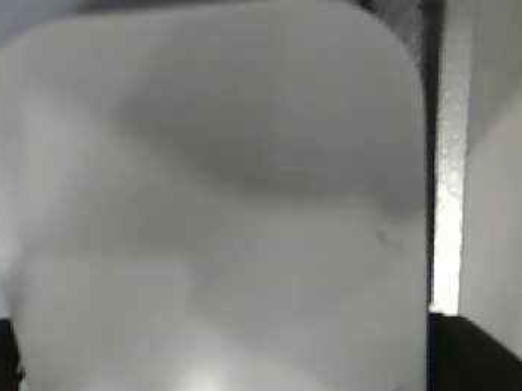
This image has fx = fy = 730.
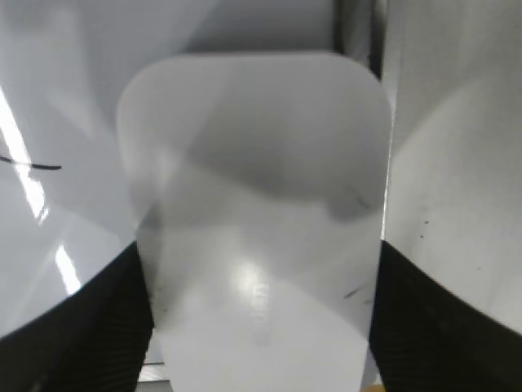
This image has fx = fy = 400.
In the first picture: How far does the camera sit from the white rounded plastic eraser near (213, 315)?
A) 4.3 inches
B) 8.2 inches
A
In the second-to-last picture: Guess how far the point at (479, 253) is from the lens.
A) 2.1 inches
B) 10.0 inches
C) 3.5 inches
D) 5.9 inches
D
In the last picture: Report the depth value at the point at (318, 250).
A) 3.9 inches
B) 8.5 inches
A
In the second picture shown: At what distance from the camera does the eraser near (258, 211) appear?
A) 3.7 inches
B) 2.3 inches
A
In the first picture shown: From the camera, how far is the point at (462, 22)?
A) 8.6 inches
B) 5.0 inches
B
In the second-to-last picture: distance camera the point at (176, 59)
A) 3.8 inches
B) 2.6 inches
A
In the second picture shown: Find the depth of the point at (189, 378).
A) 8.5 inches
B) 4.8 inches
B
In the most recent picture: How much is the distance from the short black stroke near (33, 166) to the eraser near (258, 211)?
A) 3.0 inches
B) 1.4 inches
A
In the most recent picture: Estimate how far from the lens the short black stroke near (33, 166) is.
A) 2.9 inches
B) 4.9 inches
B
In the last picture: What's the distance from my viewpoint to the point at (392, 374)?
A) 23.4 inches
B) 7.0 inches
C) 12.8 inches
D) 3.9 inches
D
